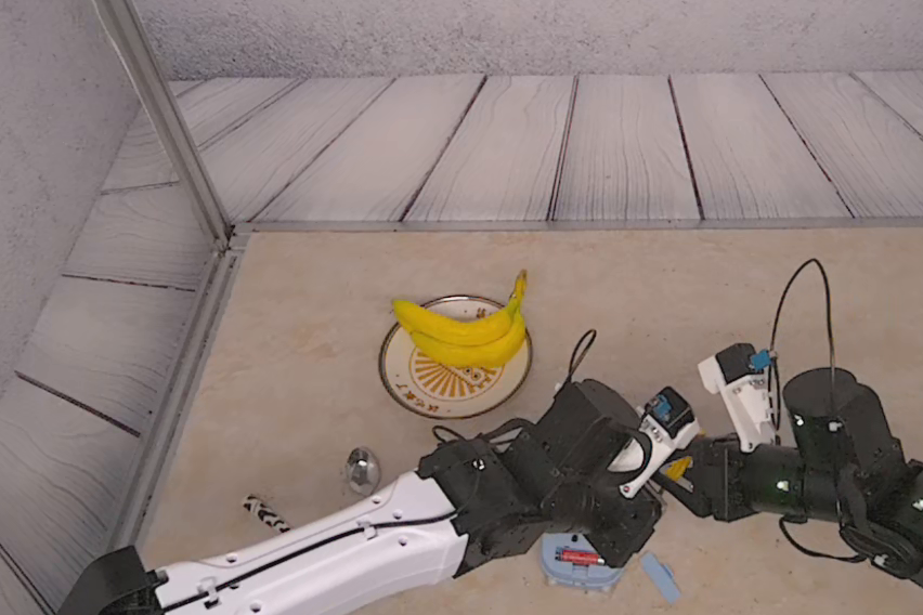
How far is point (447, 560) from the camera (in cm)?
52.8
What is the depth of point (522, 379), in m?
1.036
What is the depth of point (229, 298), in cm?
117.2
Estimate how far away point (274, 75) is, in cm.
107.6
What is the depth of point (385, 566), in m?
0.499
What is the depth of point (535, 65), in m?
1.071
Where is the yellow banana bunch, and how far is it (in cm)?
(479, 341), 104.1 cm
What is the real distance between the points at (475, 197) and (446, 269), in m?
0.122
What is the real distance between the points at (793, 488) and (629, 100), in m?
0.622
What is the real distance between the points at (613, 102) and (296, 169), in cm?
47.4
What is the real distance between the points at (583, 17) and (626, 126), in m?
0.176
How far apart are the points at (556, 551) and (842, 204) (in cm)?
71.0
